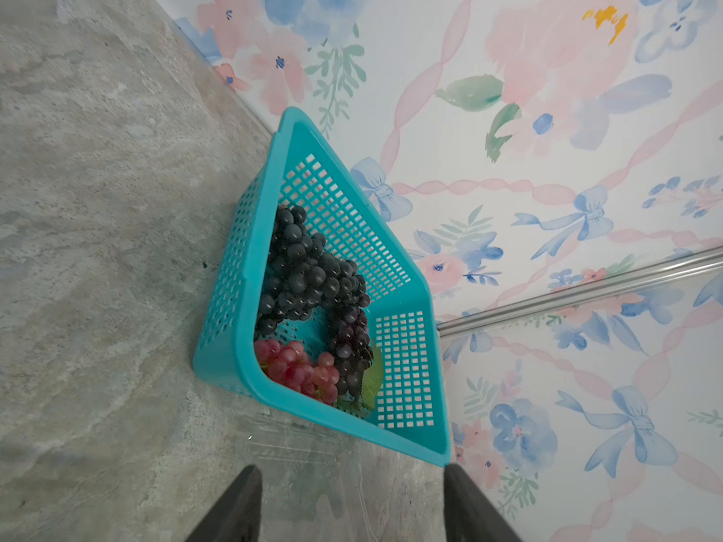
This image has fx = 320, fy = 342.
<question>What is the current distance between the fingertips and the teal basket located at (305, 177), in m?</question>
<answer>Roughly 0.313m.</answer>
